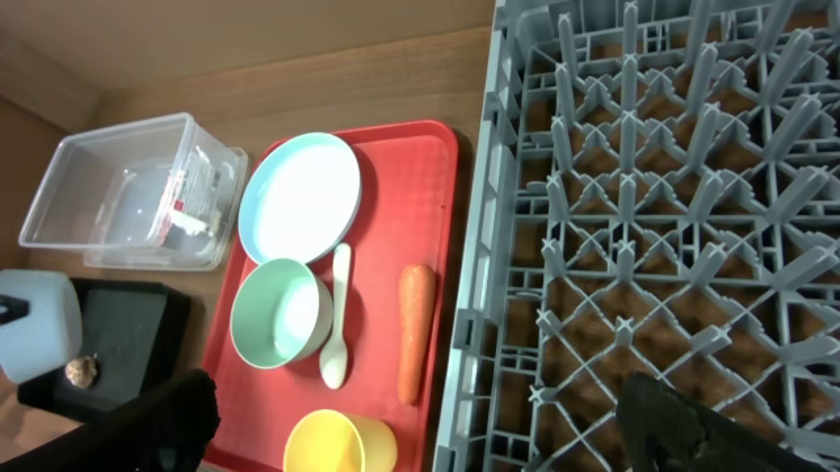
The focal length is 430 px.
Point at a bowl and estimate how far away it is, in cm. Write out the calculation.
Position in the image: (281, 316)
Endpoints: (282, 260), (282, 365)
Size in pixels = 365 - 260 = 105 px
Real size ≈ 11.5 cm
Distance from the camera = focal length × real size / size in pixels = 430 × 11.5 / 105 = 47.1 cm
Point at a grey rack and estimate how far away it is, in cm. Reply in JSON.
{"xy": [651, 256], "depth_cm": 35.0}
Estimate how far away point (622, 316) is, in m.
0.349
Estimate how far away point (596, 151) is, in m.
0.401
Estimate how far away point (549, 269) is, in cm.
37.0
